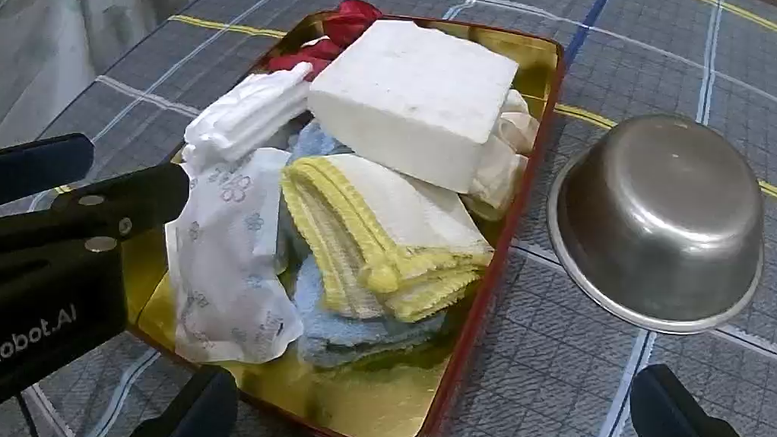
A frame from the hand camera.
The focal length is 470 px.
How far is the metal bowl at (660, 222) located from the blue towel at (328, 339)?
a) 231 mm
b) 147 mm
b)
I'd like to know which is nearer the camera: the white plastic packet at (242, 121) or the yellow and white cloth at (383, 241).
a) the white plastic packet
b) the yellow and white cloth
b)
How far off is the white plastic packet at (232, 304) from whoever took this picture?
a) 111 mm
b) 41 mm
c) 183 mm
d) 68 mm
c)
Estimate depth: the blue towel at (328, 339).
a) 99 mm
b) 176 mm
b)
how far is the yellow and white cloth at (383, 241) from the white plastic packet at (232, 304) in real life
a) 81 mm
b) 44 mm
a)
